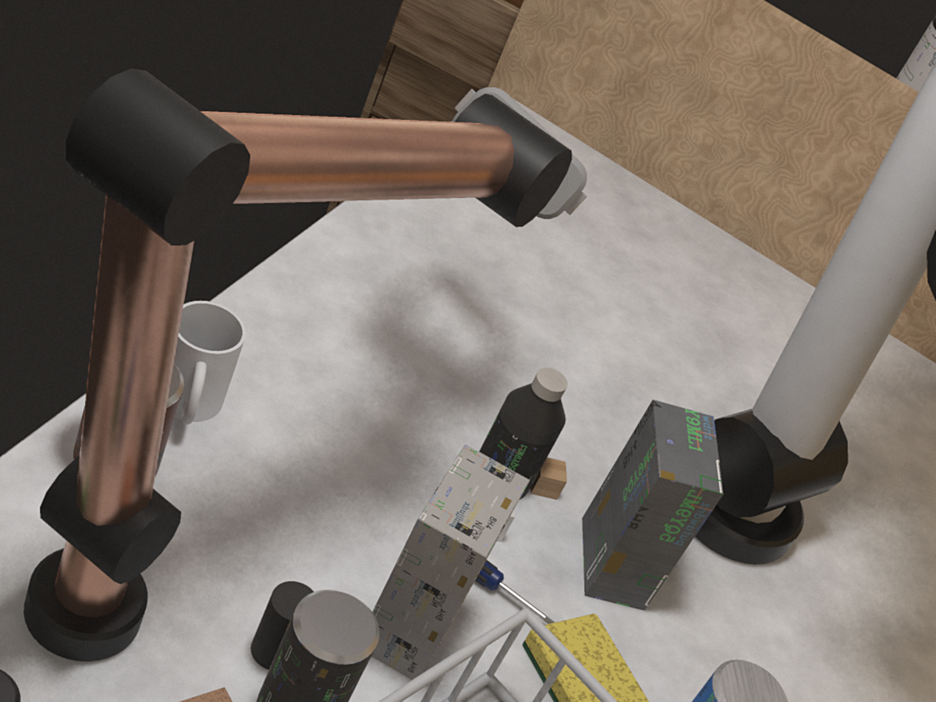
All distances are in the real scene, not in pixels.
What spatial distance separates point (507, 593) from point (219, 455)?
0.933 ft

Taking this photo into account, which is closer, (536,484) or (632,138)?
(536,484)

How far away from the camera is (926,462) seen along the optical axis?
173.0 cm

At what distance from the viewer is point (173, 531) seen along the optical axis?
1.16m

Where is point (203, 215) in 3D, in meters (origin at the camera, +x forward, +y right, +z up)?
(0.874, -0.149, 0.076)

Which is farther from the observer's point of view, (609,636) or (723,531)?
(723,531)

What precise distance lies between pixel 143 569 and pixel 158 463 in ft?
0.61

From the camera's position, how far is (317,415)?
146.6 cm

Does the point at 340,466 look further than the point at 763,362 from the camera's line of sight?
No

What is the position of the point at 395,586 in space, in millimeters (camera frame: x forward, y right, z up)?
(1229, -57, -186)

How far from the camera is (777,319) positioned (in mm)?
1832

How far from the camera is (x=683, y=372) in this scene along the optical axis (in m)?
1.70

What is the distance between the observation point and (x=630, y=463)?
4.556 feet

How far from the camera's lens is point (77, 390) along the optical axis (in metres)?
2.24

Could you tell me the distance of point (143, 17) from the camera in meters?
2.97

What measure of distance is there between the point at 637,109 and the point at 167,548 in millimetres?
895

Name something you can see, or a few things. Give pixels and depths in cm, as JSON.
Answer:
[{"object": "box", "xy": [650, 505], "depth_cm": 133.1}, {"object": "mug", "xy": [207, 365], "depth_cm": 135.8}]

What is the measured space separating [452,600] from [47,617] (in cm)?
30.8
